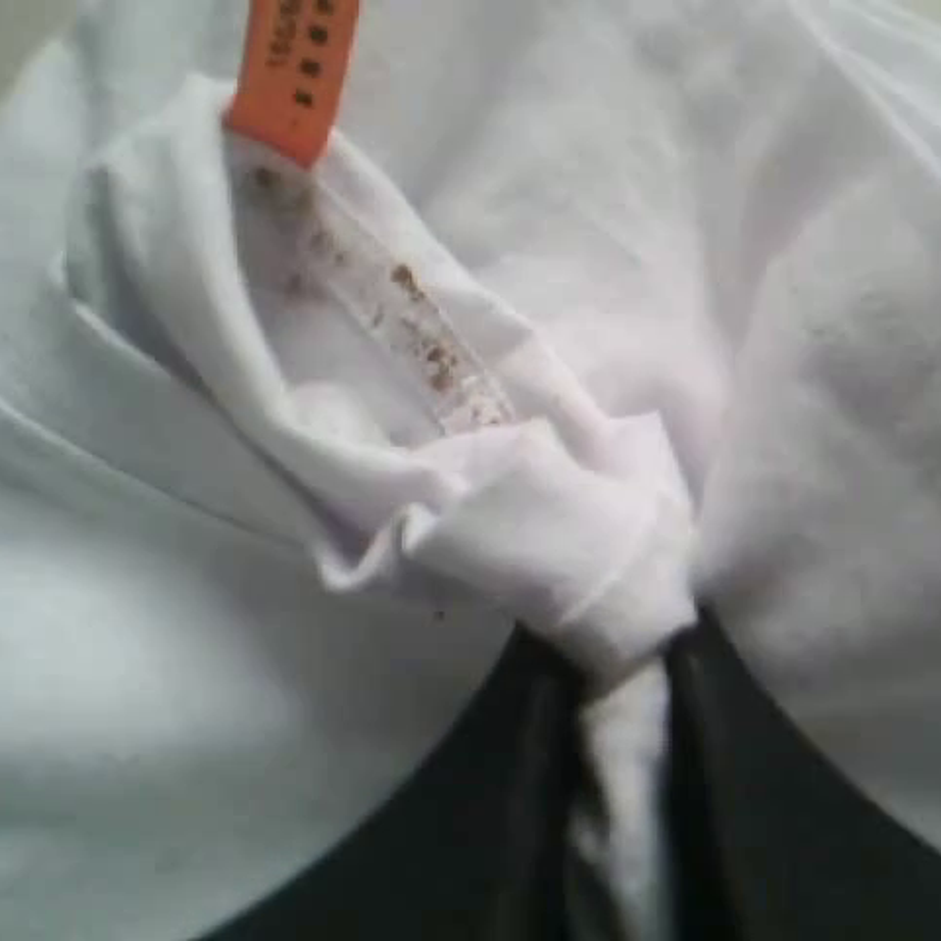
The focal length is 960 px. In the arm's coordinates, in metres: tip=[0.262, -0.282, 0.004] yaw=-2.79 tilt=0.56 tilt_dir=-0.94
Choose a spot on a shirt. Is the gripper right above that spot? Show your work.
Shirt: pixel (571, 528)
Spot straight below the gripper: (619, 684)
Offset right in the picture ≈ -0.003 m
Offset up in the picture ≈ 0.018 m
Picture right, in the arm's axes = (cos(yaw), sin(yaw)) = (cos(-2.79), sin(-2.79)) = (-0.939, -0.344)
Picture up, in the arm's axes = (-sin(yaw), cos(yaw)) = (0.344, -0.939)
Move = offset right × picture right + offset up × picture up = -0.003 × (-0.939, -0.344) + 0.018 × (0.344, -0.939) = (0.009, -0.016) m
Target = tip + move = (0.262, -0.282) + (0.009, -0.016) = (0.271, -0.298) m
Length of the move = √(0.009² + (-0.016)²) = 0.018 m
Lined up (within 0.02 m)? 0.018 < 0.02, so yes
